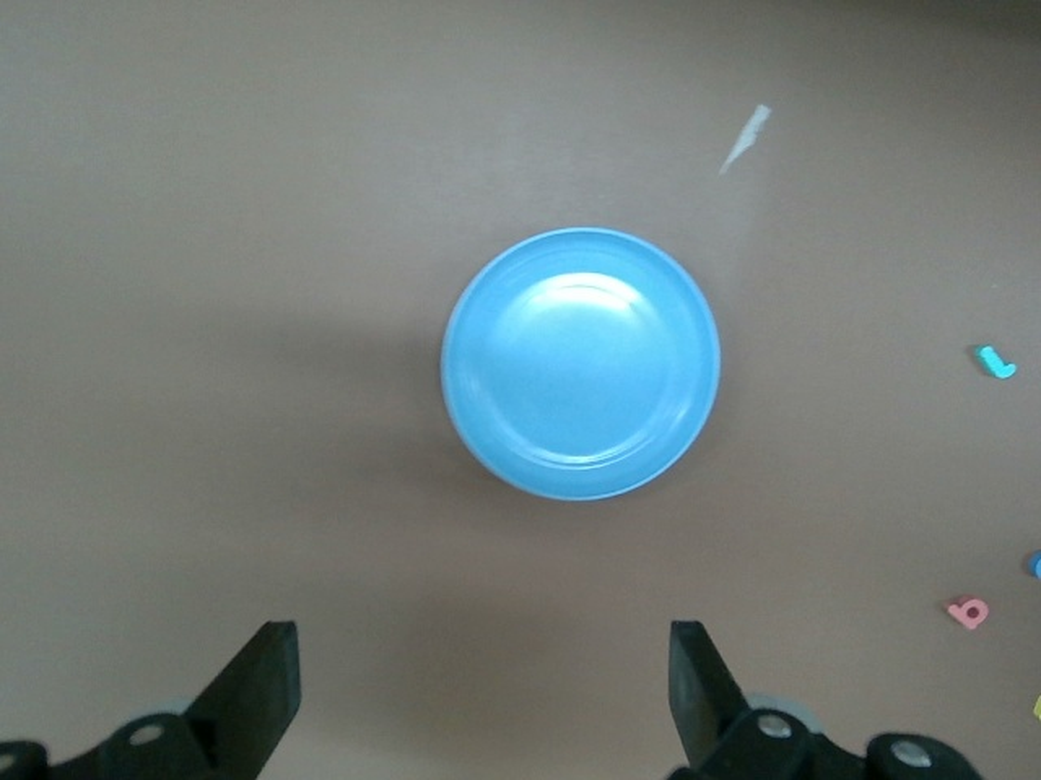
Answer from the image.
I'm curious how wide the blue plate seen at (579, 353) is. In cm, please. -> 19.9
